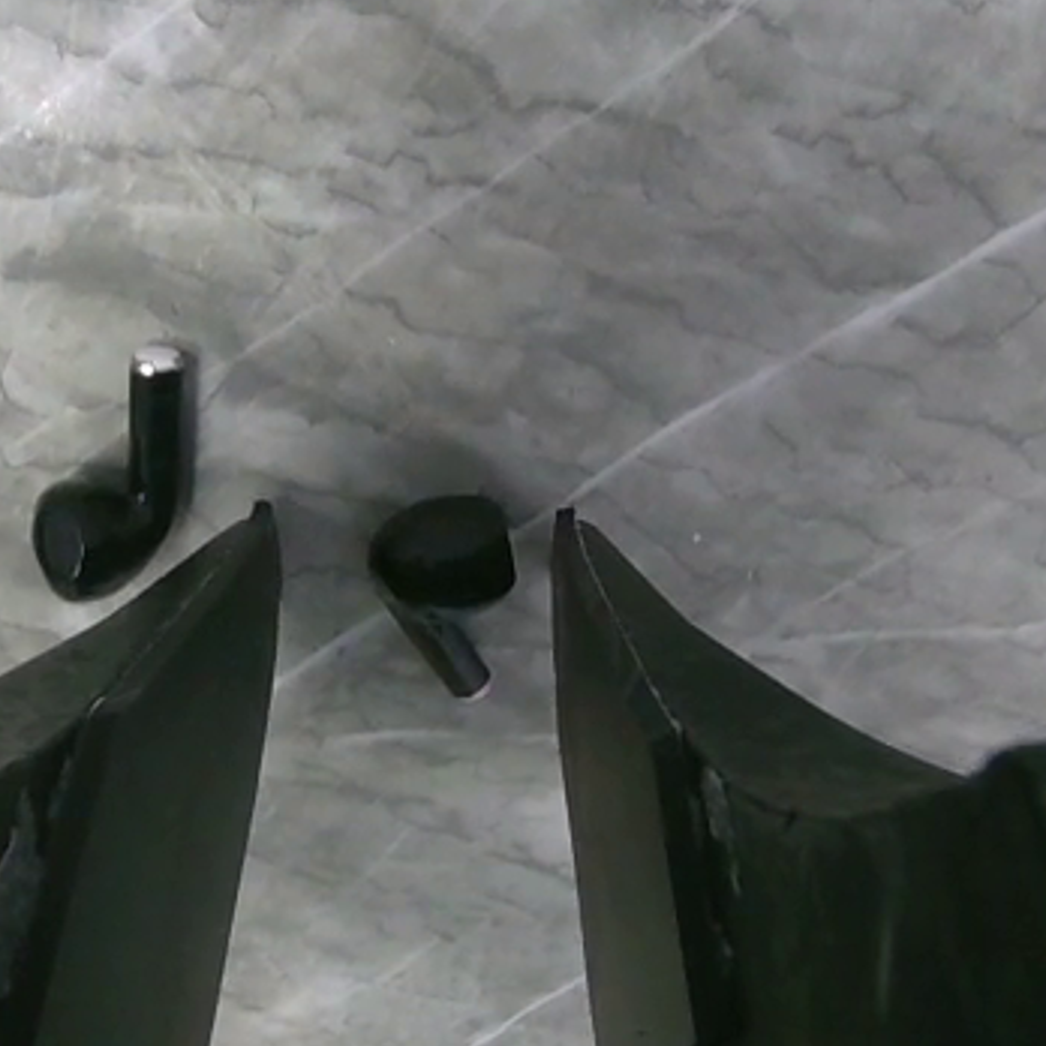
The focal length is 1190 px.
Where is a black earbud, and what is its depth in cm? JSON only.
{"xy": [100, 527], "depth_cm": 13.9}
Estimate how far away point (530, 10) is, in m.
0.125
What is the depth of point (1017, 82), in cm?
13.0
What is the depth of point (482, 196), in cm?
13.3
